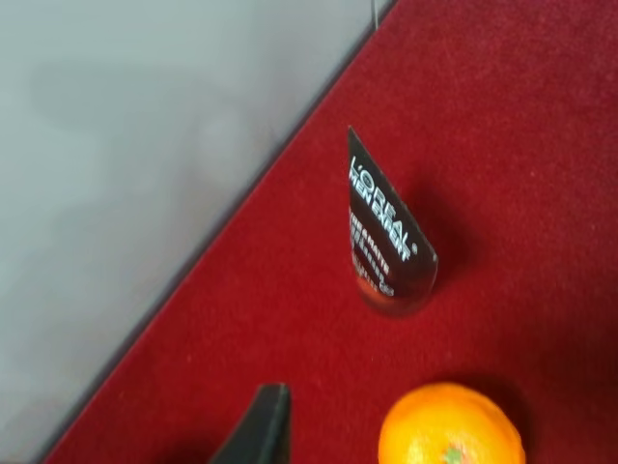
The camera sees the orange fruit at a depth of 27 cm.
